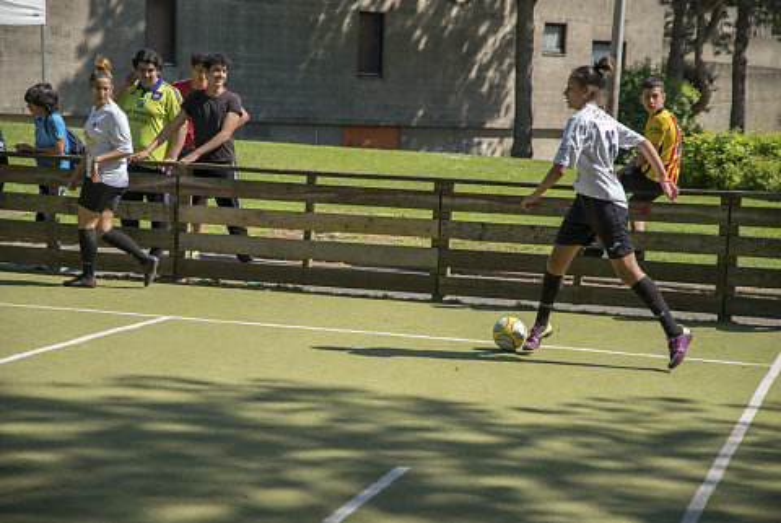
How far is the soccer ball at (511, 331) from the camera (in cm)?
857.0
